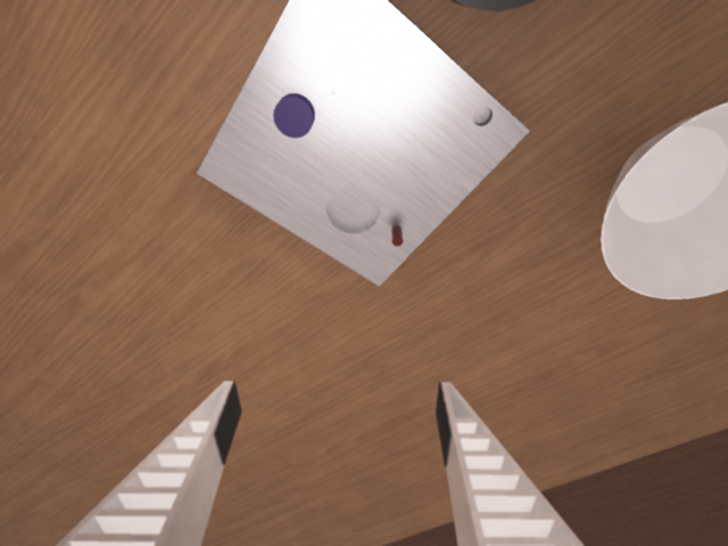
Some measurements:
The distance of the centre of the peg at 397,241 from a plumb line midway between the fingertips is 3.0 inches.
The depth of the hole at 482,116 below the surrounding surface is 0.3 inches.
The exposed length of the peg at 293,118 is 0.5 inches.
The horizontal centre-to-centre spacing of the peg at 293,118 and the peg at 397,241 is 4.9 inches.
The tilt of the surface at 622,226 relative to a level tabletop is 57 degrees.
